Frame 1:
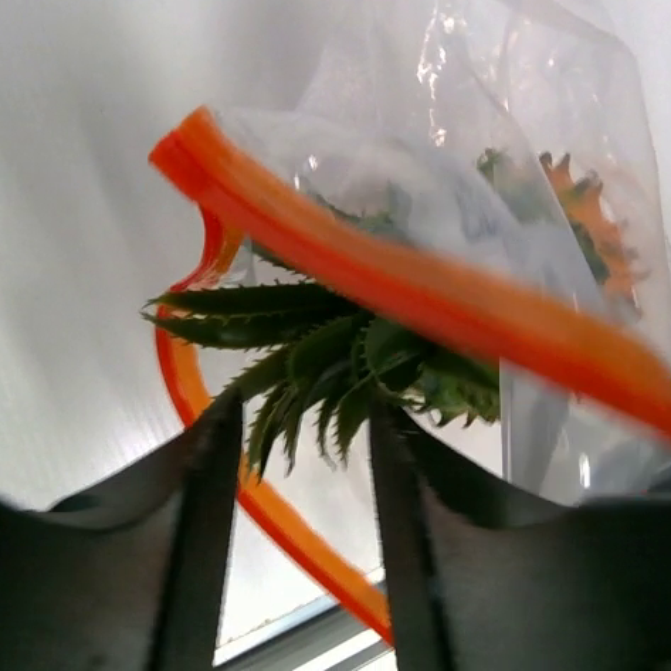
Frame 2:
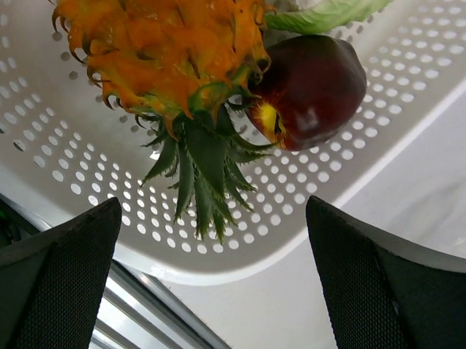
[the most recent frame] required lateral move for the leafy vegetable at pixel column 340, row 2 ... Right.
